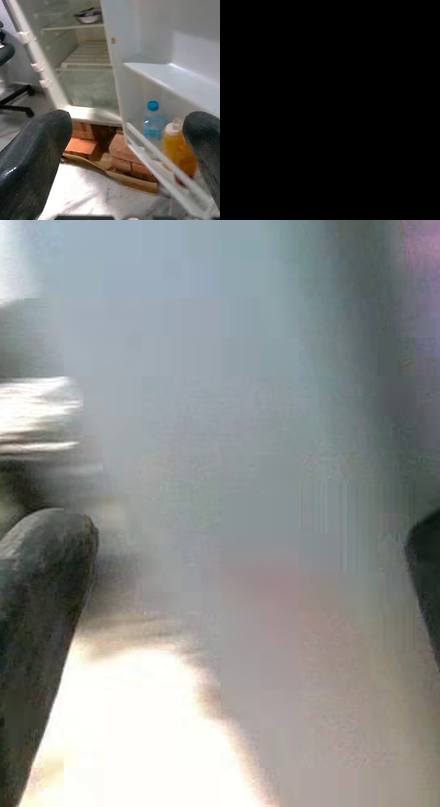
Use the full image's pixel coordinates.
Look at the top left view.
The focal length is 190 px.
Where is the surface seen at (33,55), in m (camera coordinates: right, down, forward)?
(-0.303, -0.216, 0.745)

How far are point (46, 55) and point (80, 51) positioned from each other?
6.73 inches

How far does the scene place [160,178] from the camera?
1.916ft

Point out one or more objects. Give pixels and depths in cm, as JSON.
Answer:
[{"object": "blue-capped bottle", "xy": [153, 124], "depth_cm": 53.3}]

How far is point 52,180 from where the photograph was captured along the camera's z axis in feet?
0.28

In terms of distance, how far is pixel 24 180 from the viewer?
59mm

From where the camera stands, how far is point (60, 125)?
0.290ft

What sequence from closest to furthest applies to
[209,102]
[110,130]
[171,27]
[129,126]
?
[209,102]
[171,27]
[129,126]
[110,130]

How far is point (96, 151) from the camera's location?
101.5 centimetres

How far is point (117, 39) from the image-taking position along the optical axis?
0.45 metres

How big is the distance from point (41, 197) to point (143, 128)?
0.55 metres

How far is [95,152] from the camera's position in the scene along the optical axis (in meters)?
1.01

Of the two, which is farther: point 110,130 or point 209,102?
point 110,130

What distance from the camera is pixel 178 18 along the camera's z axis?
0.36 metres

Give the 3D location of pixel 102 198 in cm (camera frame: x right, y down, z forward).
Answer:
(-3.5, 41.0, 86.2)

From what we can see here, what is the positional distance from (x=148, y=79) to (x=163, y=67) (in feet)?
0.15

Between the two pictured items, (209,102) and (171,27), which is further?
(171,27)

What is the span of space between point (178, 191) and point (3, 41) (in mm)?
1345
